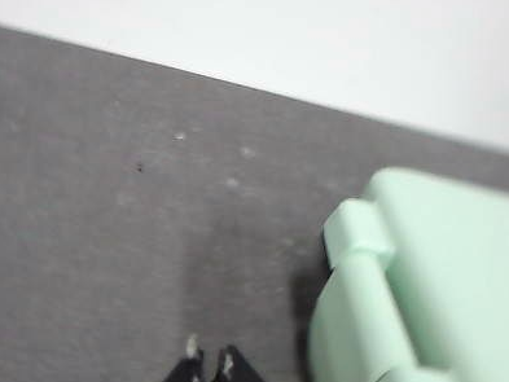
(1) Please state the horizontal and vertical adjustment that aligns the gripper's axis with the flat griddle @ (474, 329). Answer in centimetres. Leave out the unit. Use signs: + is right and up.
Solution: [10.1, -4.6]
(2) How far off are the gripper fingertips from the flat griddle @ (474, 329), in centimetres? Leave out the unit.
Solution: 14.1
